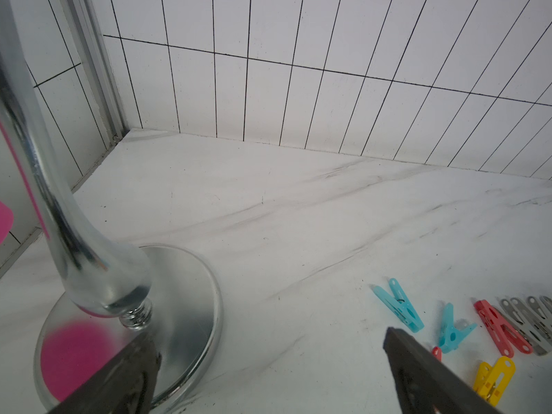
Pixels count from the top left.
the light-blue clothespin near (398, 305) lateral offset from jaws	14.5 cm right
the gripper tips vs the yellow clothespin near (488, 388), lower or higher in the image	Higher
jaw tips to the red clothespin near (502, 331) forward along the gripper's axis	10.4 cm
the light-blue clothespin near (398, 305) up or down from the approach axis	Down
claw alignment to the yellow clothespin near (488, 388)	20.0 cm right and 14.3 cm down
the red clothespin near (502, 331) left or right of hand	Right
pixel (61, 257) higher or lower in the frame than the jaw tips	Higher
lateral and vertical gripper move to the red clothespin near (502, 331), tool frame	25.5 cm right and 13.7 cm down
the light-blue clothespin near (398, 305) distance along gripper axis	12.0 cm
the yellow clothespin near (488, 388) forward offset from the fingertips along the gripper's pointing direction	5.4 cm
